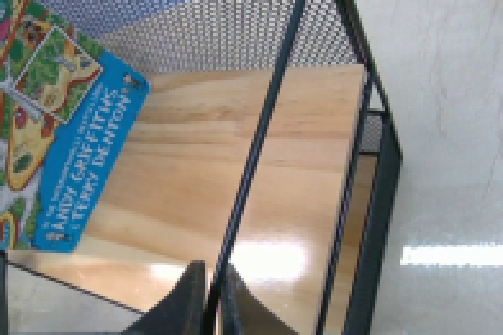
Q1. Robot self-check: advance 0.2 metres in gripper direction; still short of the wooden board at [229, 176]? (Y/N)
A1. N.

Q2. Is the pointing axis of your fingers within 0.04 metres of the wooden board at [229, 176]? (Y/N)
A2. Y.

